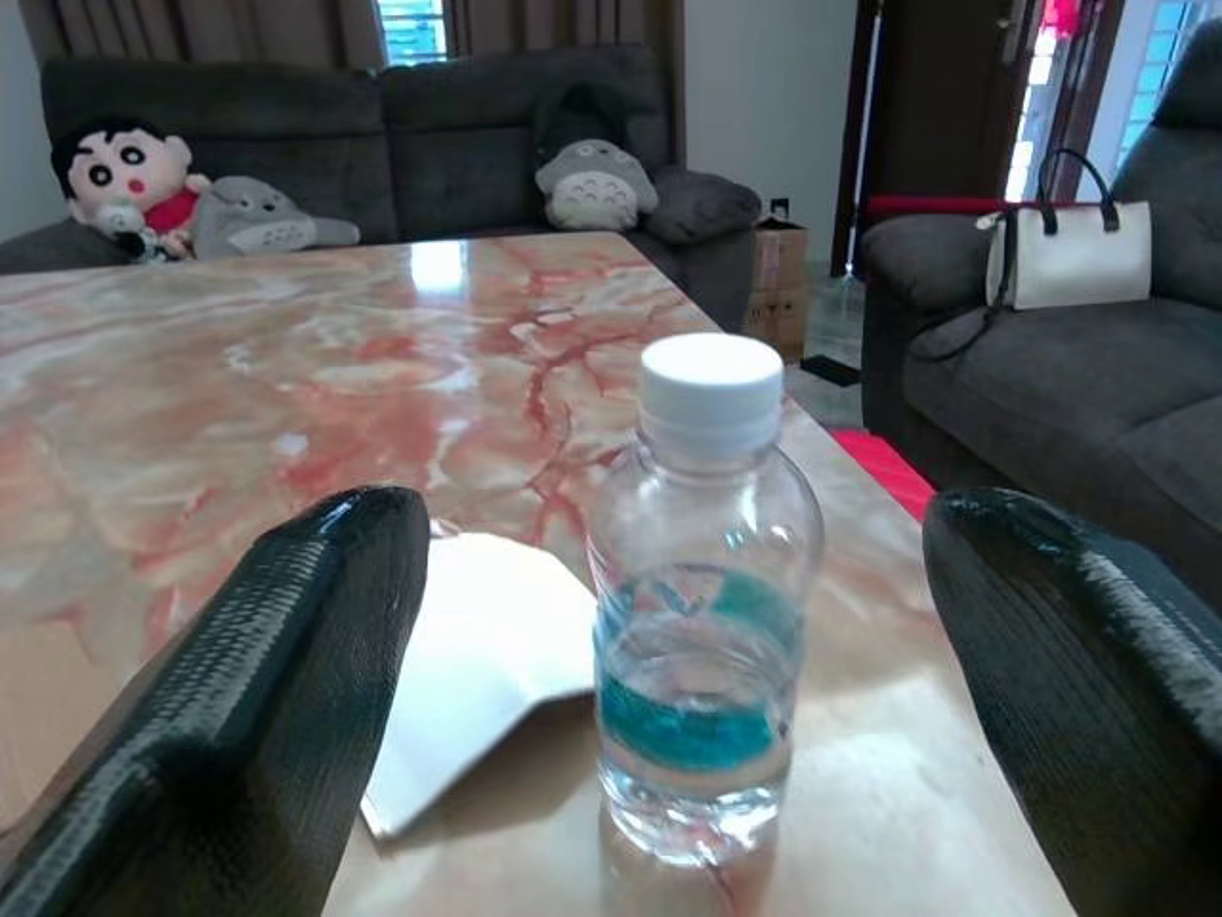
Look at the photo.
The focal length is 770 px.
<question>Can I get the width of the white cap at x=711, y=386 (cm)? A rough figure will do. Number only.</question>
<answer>3</answer>
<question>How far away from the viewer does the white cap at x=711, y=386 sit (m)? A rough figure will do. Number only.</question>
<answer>0.14</answer>
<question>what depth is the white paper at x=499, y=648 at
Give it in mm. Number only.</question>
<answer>229</answer>
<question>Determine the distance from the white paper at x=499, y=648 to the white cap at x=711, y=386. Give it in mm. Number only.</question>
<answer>126</answer>
